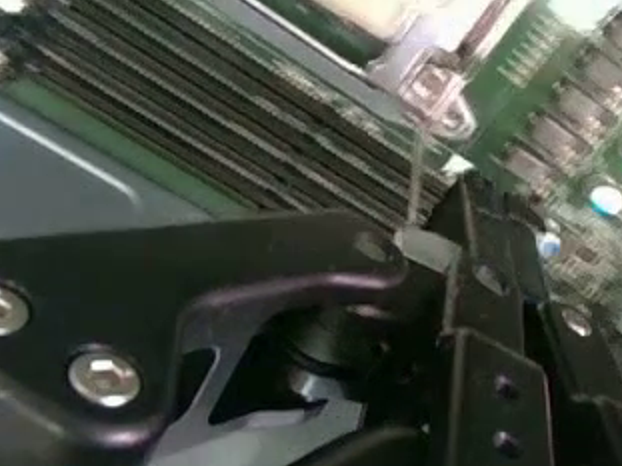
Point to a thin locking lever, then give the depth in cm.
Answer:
(419,165), 21.3 cm

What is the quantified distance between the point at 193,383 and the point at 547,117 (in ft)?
0.450

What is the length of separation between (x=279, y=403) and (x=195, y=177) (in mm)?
127

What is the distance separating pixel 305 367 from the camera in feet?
0.354

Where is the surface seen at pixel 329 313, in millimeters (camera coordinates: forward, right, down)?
(106, 3, 11)

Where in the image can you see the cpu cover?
[427, 39]

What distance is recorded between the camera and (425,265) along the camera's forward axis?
0.121m

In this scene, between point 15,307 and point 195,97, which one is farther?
point 195,97

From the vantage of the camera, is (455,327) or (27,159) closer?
(455,327)

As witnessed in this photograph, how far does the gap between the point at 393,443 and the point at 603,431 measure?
0.027 m

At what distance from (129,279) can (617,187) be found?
0.529 ft

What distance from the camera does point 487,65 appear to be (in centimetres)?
20.0

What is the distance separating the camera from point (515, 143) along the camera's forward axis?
0.207m

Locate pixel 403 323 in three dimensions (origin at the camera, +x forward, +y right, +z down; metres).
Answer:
(0.111, 0.013, 0.013)

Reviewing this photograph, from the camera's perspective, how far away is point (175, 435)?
0.095 meters

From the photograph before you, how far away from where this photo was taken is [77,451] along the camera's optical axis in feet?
0.220

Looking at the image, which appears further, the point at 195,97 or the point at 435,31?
the point at 195,97

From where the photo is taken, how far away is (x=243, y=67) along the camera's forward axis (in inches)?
8.22

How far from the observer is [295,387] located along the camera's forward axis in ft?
0.357
